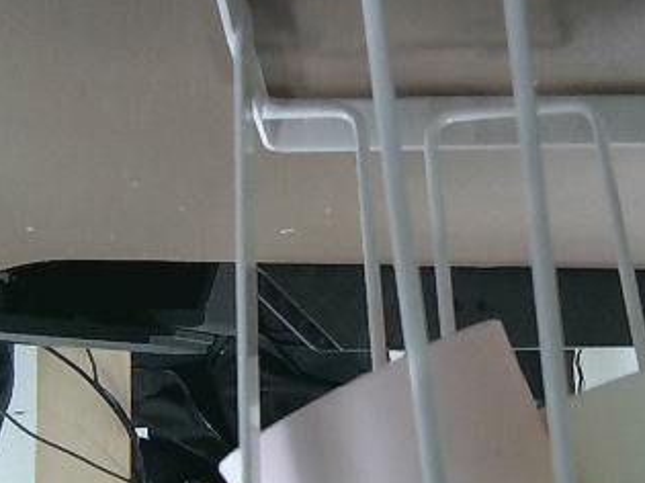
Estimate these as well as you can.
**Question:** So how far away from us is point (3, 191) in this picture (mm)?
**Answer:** Roughly 360 mm

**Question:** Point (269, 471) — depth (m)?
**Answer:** Roughly 0.204 m

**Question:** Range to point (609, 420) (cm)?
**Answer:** Roughly 20.5 cm

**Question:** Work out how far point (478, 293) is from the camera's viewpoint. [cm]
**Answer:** Roughly 54.2 cm

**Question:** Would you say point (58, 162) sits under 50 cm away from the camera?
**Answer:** Yes

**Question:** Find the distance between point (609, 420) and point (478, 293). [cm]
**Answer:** Roughly 33.8 cm

